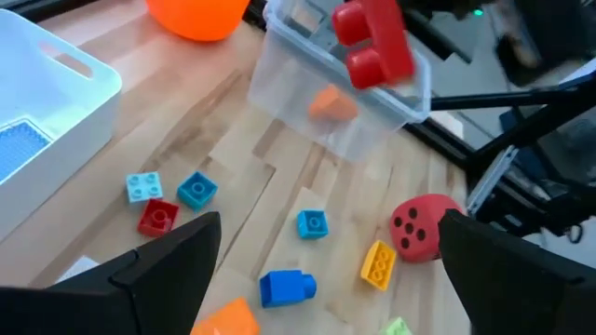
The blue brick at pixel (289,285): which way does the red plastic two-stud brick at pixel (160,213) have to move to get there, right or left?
Right
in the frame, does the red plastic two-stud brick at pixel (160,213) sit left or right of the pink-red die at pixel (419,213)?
Left
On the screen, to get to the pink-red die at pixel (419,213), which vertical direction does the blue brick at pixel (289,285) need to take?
Up
